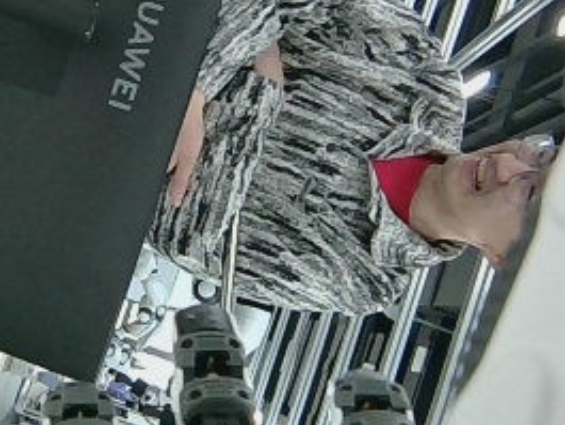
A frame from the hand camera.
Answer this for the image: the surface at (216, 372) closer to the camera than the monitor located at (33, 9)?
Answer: yep
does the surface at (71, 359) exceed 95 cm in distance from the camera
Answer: nope
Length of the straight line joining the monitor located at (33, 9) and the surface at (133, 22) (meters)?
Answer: Somewhere around 0.091 m.
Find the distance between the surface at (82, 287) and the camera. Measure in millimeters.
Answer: Close to 760 mm.
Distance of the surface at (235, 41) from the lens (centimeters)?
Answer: Somewhere near 145.2 cm.
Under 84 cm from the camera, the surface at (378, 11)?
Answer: nope
